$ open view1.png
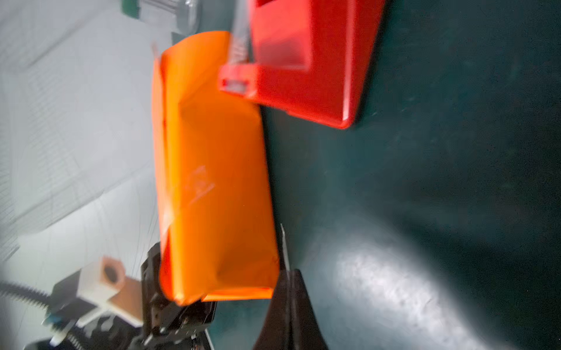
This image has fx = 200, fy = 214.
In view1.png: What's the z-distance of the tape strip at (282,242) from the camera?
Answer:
0.181 m
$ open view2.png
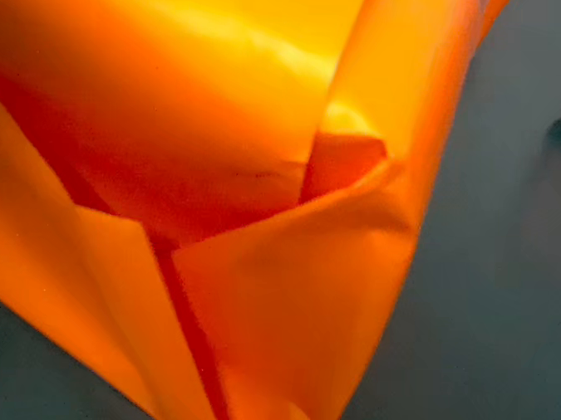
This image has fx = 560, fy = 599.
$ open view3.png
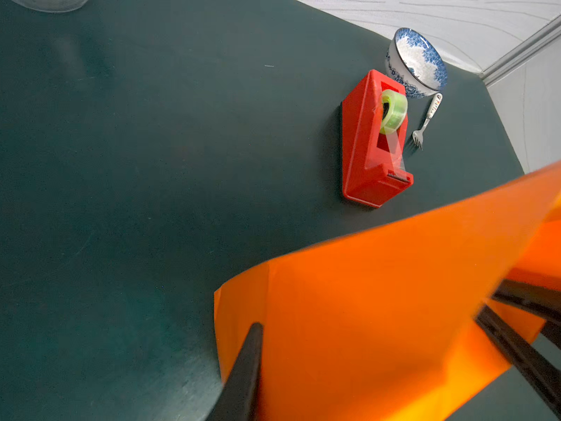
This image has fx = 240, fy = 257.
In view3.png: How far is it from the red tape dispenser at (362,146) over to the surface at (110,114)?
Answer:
0.273 m
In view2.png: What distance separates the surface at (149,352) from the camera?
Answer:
0.111 m
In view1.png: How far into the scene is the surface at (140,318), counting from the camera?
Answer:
0.231 m
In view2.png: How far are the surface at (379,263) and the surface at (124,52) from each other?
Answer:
0.050 m
